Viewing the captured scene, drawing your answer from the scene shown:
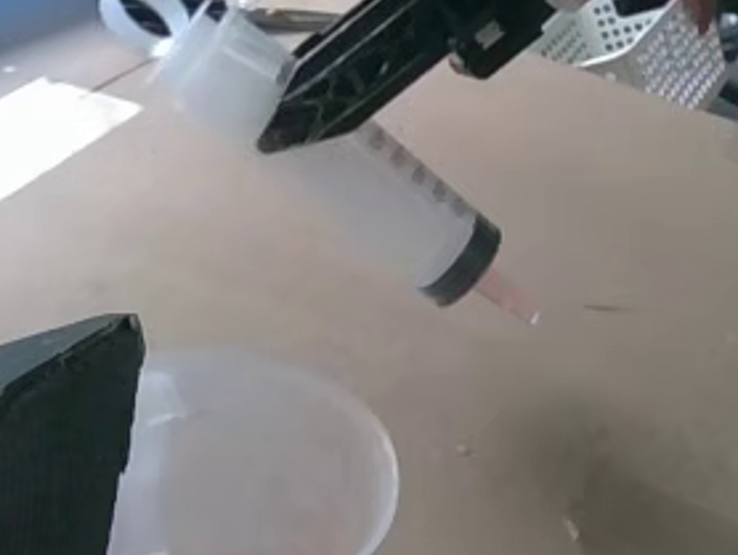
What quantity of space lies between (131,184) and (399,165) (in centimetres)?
16.0

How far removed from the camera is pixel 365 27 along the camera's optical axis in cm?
31.5

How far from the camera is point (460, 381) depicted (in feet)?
1.288

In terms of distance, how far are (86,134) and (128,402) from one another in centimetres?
41.8

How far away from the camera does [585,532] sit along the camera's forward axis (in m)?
0.340

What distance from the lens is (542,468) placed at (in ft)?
1.188

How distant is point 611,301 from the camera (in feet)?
1.513

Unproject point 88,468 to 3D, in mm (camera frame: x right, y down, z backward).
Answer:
(-23, 16, -87)

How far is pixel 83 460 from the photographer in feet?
0.281

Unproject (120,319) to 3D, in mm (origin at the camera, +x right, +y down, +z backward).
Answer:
(-23, 4, -99)

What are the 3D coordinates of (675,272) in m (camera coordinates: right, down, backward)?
(0.147, -0.002, -0.494)

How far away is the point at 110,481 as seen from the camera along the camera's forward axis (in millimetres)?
93

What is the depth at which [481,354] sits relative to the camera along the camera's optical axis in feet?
1.344

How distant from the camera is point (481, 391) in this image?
1.282 feet

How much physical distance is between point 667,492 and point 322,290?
15.5cm
